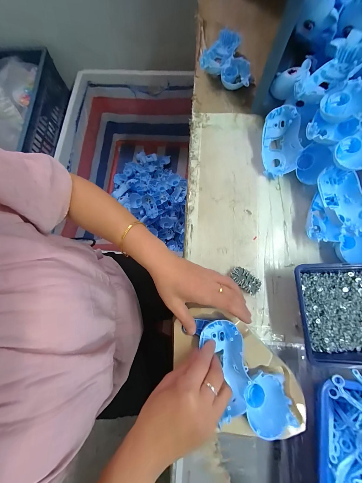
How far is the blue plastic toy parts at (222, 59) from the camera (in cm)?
43.5
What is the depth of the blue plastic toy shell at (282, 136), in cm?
36.7
